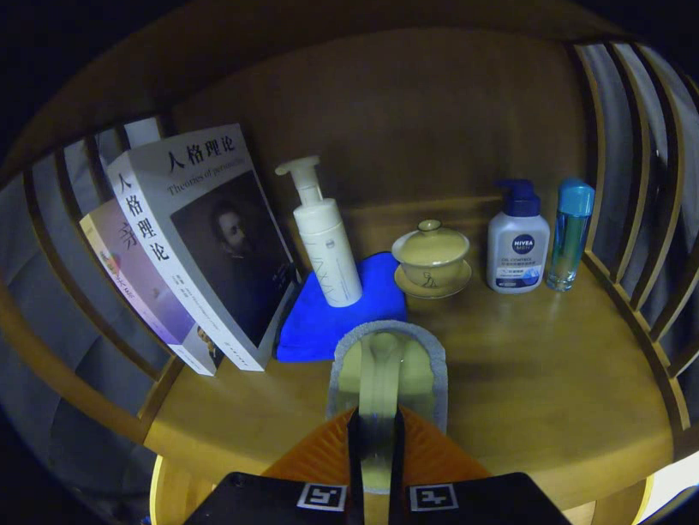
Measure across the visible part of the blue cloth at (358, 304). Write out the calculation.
True span ≈ 13.2 cm
Endpoints: (281, 327), (402, 292)
Span in the image = √((402 - 281)² + (327 - 292)²) = 126 px
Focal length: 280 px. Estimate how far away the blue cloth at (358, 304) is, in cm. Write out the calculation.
Depth = focal length × true span / span in the image = 280 × 13.2 / 126 = 29.3 cm
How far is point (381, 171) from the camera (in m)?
0.284
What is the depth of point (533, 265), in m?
0.254
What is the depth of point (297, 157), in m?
0.276
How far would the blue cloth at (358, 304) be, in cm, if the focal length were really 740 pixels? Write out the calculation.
Depth = focal length × true span / span in the image = 740 × 13.2 / 126 = 77.5 cm
